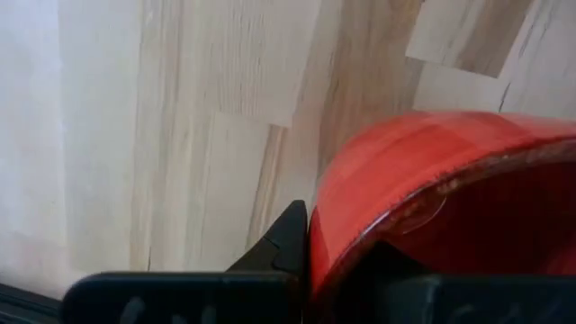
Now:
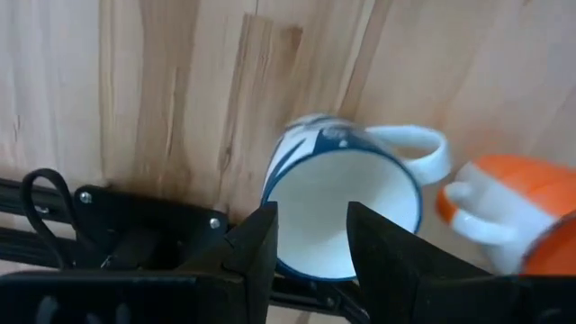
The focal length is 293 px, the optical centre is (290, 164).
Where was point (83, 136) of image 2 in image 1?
hidden
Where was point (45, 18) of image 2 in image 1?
[199, 161]
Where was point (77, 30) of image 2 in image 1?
[234, 173]
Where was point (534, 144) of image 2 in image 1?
out of view
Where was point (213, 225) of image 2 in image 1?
out of view
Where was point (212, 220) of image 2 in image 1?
out of view
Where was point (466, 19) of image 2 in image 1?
out of view
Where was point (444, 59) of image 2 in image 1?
out of view
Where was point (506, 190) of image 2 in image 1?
out of view
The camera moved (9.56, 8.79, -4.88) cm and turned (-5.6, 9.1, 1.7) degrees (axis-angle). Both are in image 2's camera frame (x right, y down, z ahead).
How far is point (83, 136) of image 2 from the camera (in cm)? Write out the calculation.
Same point in image 1: hidden, so can't triangulate
Estimated depth ≈ 24.1 cm
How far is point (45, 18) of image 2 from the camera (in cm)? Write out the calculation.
Same point in image 1: (199, 161)
Lens distortion: small
Corrected for the turn = (199, 161) rotated by (5.6, -9.1, -1.7) degrees = (144, 135)
Shift in y = 135 - 18 = 117 px
Pixels from centre = 135 - 164 = -29 px
Depth = (focal length * move down - pixels from centre * move ahead) / shift = (293 * 8.79 - (-29) * (-4.88)) / 117 = (2575.47 - 141.52) / 117 = 2433.95 / 117 = 20.8 cm
